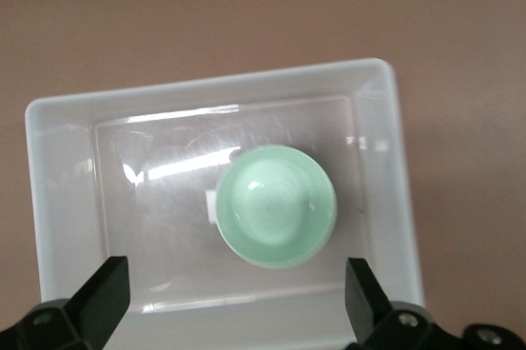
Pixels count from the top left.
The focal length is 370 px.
Prompt: What side-to-side motion aligns the claw with the bowl seen at 275,199?
Response: 2.6 centimeters to the right, more or less.

Prompt: Would moving the gripper 58 centimeters in its pointing direction leave it still before the bowl seen at 275,199? Yes or no?
Response: no

